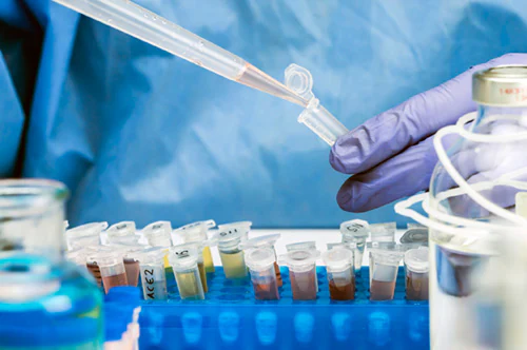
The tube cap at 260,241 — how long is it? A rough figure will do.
2 centimeters
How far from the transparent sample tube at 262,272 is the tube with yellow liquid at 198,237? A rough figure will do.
5 centimeters
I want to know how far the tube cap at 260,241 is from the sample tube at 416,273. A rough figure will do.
7 centimeters
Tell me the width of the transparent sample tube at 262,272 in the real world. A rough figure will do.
1 centimeter
